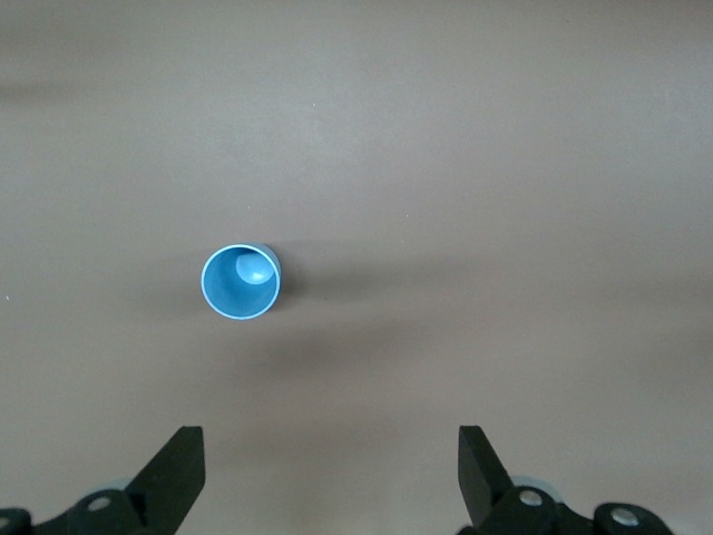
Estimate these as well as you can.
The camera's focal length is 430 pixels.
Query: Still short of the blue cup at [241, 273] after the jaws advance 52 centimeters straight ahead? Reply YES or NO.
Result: NO.
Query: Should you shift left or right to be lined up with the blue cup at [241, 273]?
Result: left
